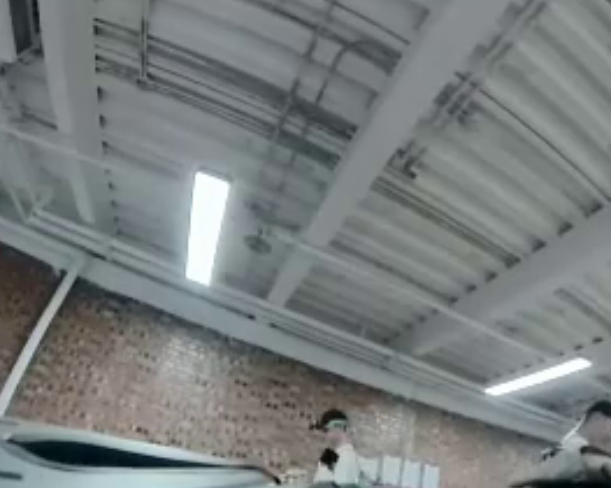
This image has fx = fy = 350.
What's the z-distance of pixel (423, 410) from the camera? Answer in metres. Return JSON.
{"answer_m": 3.70}
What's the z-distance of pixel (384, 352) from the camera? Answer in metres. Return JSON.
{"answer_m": 3.38}
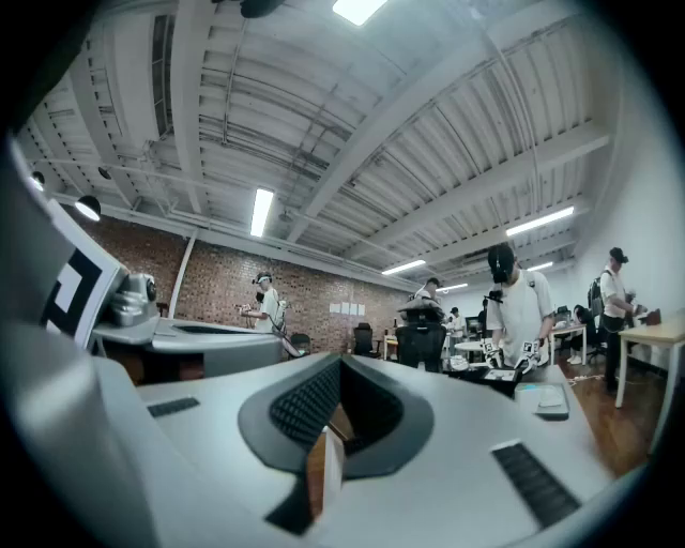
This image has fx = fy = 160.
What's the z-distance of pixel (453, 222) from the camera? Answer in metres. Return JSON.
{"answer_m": 2.82}
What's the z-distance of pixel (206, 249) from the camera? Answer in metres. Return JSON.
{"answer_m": 2.69}
